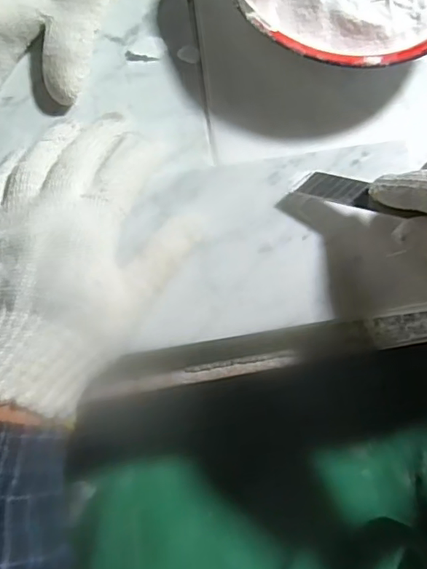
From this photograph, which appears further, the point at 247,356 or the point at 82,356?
the point at 247,356

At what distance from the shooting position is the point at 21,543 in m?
0.251

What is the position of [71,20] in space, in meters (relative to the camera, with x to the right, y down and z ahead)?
(-0.089, -0.167, 0.332)

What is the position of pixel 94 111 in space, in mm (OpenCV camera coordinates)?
(-76, -111, 342)

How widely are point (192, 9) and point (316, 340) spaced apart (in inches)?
9.19

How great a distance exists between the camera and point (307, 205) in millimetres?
325

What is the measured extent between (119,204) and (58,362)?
0.087m

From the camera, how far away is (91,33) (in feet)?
1.097

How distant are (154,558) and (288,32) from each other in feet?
1.165

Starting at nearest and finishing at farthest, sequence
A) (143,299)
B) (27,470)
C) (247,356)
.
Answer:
(27,470)
(143,299)
(247,356)

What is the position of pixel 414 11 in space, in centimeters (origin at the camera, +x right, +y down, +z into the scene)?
(12.2, -16.5, 30.9)

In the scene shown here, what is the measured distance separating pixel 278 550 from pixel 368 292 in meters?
0.192

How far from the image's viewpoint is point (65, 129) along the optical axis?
1.070ft

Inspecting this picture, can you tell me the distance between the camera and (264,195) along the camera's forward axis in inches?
12.80

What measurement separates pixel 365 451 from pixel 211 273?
240 millimetres

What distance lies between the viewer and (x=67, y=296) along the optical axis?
27.5 centimetres

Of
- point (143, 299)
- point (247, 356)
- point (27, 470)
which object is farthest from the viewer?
point (247, 356)

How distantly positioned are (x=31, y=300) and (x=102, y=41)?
183 millimetres

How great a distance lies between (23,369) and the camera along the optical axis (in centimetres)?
26.8

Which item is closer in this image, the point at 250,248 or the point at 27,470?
the point at 27,470

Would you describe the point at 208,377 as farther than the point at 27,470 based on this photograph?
Yes

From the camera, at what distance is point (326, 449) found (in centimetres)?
47.7

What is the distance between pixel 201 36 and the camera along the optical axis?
34.8cm
